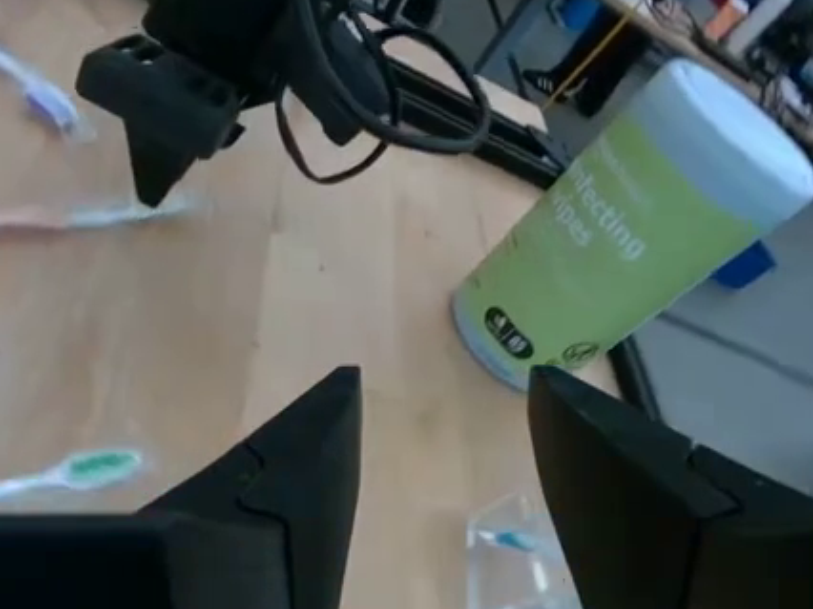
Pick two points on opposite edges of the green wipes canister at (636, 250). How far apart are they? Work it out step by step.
Physical size: about 9.6 cm
Edge pixels: (562, 176), (680, 293)
Size in pixels = sqrt((680 - 562)^2 + (293 - 176)^2) = 166 px
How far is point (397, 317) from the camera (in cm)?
41.8
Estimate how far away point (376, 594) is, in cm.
29.2
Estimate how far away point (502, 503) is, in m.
0.365
